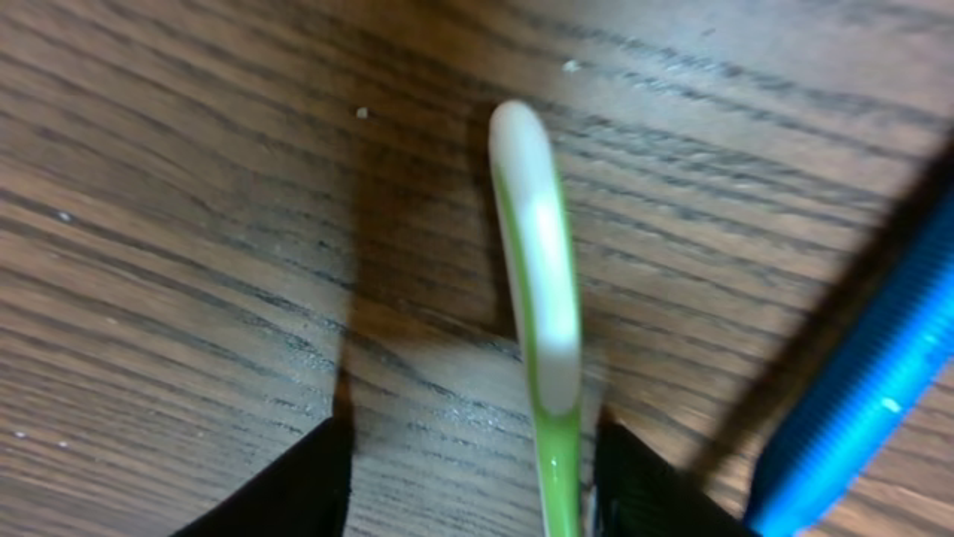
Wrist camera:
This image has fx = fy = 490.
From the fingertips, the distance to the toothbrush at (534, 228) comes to 4.7cm.
